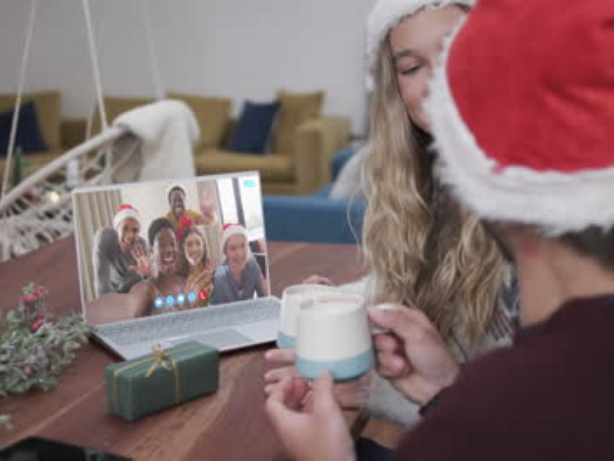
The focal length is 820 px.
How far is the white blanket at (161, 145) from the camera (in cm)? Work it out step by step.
Edge pixels: (112, 124), (199, 125)
Actual size ≈ 30.7 cm
Size in pixels = √((199 - 112)² + (125 - 124)²) = 87 px
Distance from the camera = focal length · actual size / size in pixels = 820 · 30.7 / 87 = 289.4 cm
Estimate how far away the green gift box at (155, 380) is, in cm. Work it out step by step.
Edge pixels: (106, 398), (219, 358)
Actual size ≈ 15.4 cm
Size in pixels = √((219 - 106)² + (398 - 358)²) = 120 px
Distance from the camera = focal length · actual size / size in pixels = 820 · 15.4 / 120 = 105.2 cm
